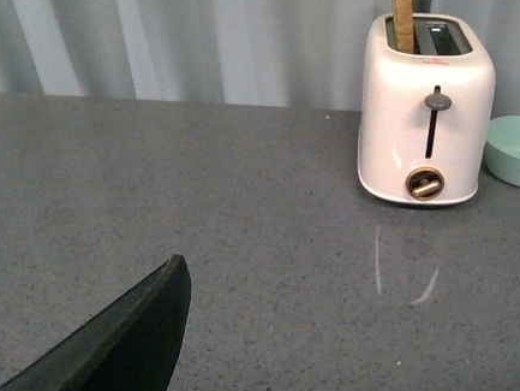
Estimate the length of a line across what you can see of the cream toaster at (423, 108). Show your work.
True size ≈ 12.7 cm
Edges: (362, 104), (489, 114)
Size in pixels = √((489 − 362)² + (114 − 104)²) = 127 px
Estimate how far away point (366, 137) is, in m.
0.505
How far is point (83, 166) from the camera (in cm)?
60.1
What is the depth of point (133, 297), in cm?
8.3
